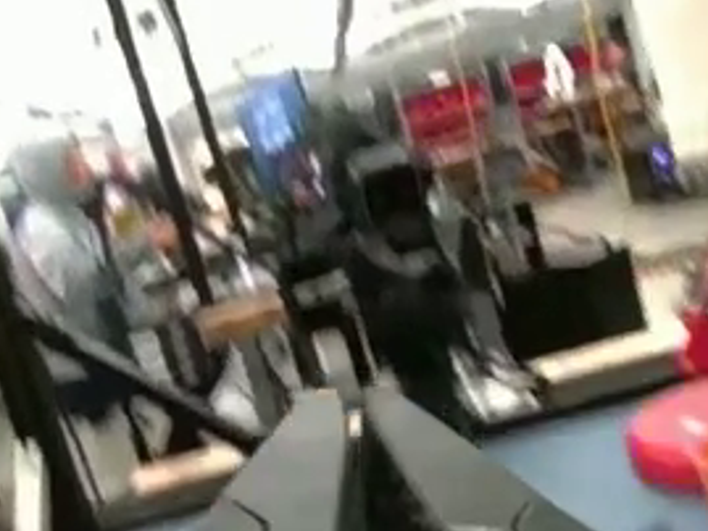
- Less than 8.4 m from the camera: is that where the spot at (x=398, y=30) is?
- yes
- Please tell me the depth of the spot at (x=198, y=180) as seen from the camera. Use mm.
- Depth: 2515 mm.
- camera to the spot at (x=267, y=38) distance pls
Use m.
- I'd say 3.108 m.
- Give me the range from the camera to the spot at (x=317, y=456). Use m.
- 0.084 m, roughly.
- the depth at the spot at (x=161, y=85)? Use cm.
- The depth is 251.5 cm.
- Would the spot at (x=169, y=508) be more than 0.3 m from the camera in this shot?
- yes
